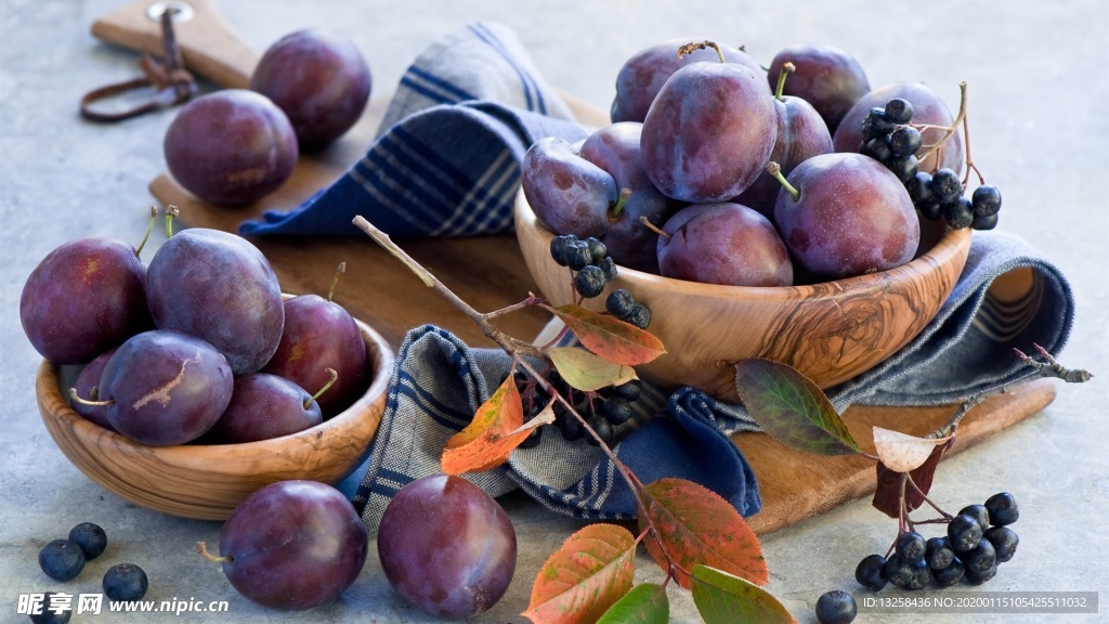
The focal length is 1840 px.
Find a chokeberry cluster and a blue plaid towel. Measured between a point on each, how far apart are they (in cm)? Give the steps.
Chokeberry cluster: at (949, 550), depth ≈ 57.7 cm
Blue plaid towel: at (674, 430), depth ≈ 62.7 cm
Gap across the image ≈ 9.0 cm
Depth gap = 62.7 - 57.7 = 5.0 cm
Distance = sqrt(gap across the image^2 + depth gap^2) = sqrt(9.0^2 + 5.0^2) = 10.3 cm
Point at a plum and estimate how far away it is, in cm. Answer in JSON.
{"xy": [292, 544], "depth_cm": 54.8}
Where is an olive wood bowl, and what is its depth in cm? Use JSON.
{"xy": [771, 314], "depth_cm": 58.7}
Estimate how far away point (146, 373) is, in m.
0.55
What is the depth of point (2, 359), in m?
0.69
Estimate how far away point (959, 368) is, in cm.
68.0
